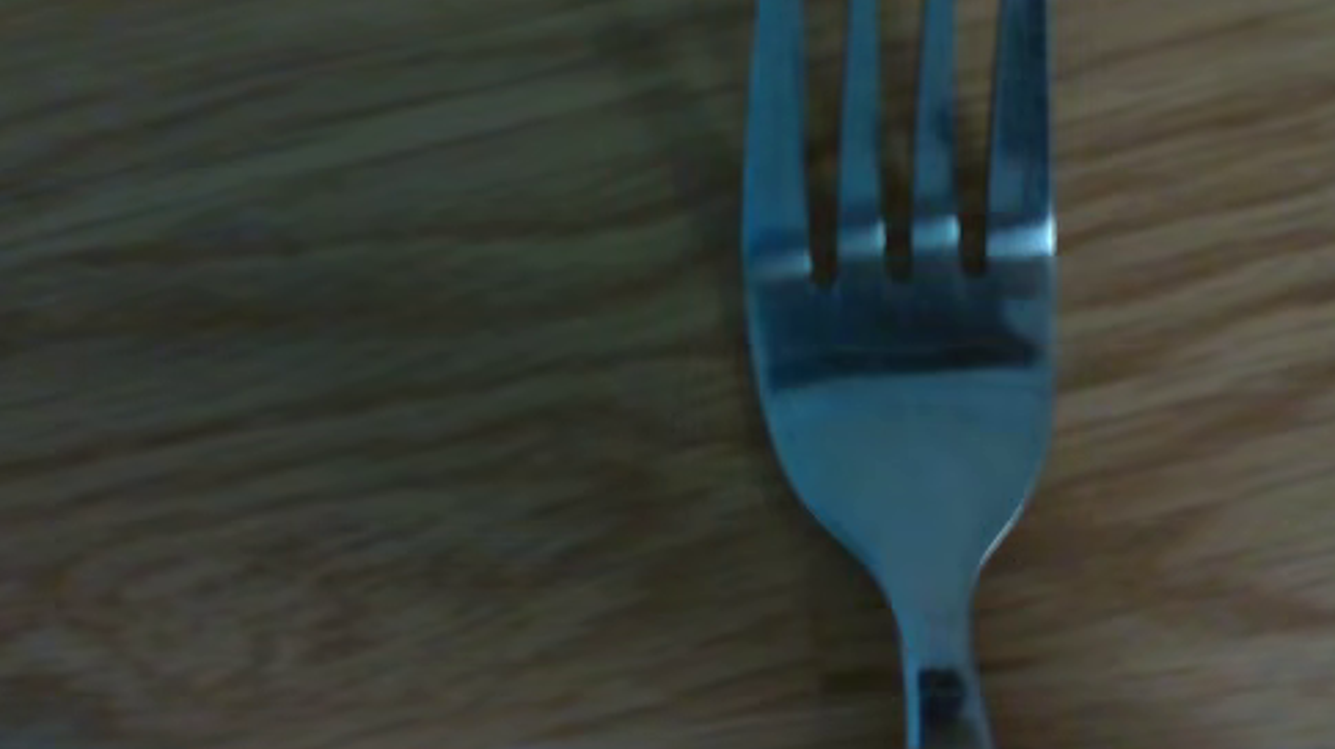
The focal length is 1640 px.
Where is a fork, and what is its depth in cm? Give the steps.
Pixel: (904, 384)
Endpoints: (758, 385), (1052, 385)
Span in pixels = 1052 - 758 = 294 px
Real span ~ 2.5 cm
Depth = focal length * real span / span in pixels = 1640 * 2.5 / 294 = 13.9 cm
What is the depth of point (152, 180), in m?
0.151
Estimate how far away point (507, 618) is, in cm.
14.9
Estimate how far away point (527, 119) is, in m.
0.151
